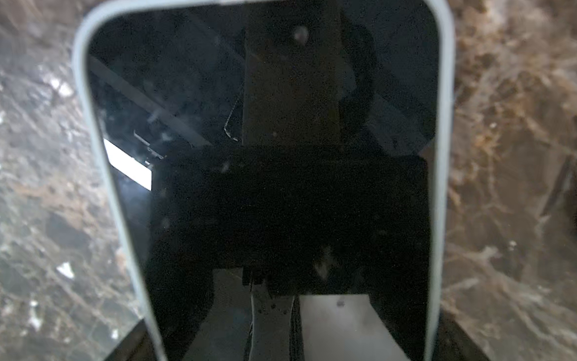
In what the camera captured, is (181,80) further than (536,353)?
No

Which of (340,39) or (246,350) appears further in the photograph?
(246,350)

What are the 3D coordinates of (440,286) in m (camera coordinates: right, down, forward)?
(0.043, 0.028, 0.097)

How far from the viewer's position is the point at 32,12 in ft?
0.248

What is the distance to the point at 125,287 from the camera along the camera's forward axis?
10.5 centimetres

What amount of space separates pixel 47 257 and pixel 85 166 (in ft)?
0.106

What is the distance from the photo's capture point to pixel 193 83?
3.13 inches

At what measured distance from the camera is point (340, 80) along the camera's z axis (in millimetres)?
77

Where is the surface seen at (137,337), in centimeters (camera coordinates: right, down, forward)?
(-3.7, 3.6, 8.8)

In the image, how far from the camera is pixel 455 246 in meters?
0.094

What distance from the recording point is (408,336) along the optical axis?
9.6 cm

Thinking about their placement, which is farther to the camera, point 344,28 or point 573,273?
point 573,273

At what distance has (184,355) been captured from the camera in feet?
0.321

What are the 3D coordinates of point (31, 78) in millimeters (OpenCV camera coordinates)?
(-64, -24, 82)

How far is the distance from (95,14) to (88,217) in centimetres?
5.1

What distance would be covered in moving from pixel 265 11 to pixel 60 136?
6.1 centimetres

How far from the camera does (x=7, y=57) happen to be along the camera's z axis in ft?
0.262

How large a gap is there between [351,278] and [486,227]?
1.56 inches

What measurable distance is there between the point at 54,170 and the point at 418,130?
9.6 centimetres

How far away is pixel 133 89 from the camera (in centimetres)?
8.1

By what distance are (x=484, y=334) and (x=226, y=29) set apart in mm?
111
